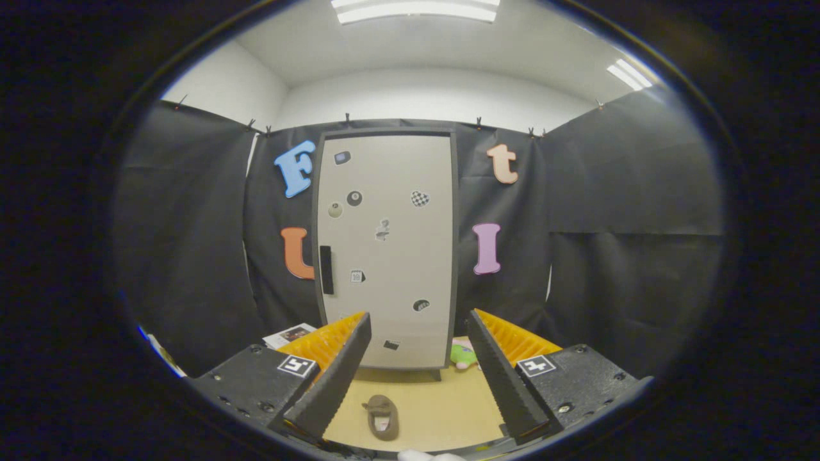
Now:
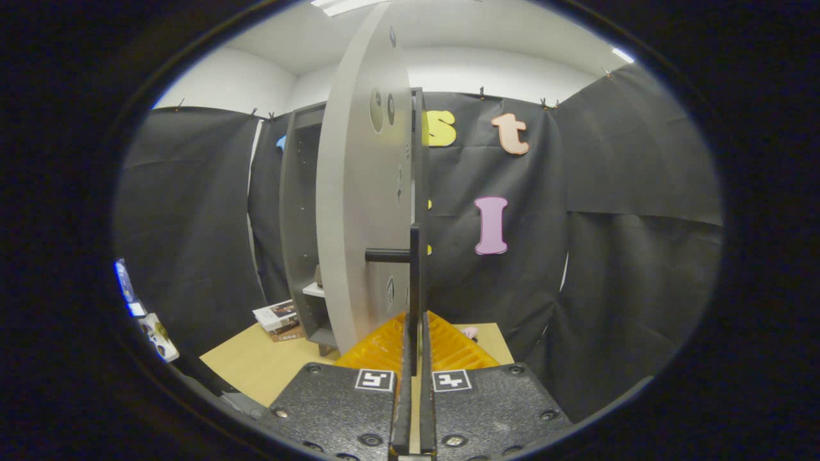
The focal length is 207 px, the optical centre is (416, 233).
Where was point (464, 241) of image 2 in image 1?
[463, 262]
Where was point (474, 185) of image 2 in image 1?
[471, 212]
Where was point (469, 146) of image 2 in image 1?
[466, 176]
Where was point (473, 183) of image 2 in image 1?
[470, 211]
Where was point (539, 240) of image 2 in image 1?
[525, 258]
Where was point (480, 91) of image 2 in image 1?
[477, 121]
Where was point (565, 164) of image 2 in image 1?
[549, 191]
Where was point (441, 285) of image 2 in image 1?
hidden
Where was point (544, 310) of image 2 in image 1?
[533, 316]
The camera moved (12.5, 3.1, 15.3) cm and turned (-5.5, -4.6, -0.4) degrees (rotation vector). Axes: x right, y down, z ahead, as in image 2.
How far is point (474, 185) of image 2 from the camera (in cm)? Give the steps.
In image 1: (471, 212)
Lens distortion: too large to triangulate
Depth ≈ 93.6 cm
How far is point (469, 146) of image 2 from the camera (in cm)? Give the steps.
In image 1: (466, 176)
Lens distortion: too large to triangulate
Depth ≈ 92.3 cm
